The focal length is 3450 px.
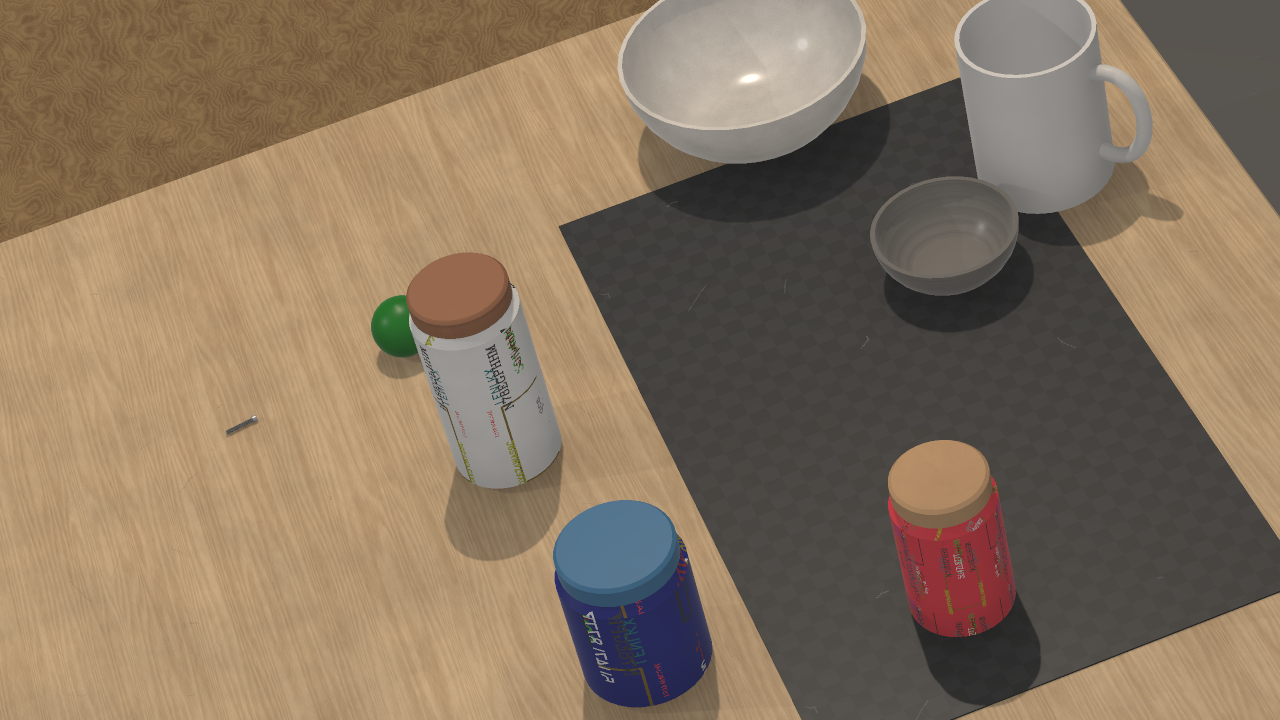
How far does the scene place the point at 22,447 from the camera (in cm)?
222.0

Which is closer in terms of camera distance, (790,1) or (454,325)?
(454,325)

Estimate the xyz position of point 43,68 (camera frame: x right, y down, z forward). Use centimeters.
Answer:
(-42.3, -20.7, 244.8)

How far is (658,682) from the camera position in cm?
194.0

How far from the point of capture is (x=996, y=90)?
6.968 ft

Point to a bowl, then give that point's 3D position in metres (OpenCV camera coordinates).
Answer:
(742,73), at (0.069, -0.194, 2.334)

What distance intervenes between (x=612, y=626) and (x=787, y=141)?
442 mm

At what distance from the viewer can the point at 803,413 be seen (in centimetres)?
210.1

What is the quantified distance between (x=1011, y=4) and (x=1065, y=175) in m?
0.11

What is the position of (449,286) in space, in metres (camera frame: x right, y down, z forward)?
(-0.112, -0.043, 2.030)

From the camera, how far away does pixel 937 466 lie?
74.77 inches

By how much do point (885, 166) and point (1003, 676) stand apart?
44.6cm

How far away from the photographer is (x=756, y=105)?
2.31 meters

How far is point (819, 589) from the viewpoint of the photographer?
6.550 ft

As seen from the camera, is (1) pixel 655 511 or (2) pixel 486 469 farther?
(2) pixel 486 469

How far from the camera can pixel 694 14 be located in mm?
2328

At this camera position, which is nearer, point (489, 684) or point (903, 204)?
point (489, 684)

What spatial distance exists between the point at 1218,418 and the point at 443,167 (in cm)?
58.7
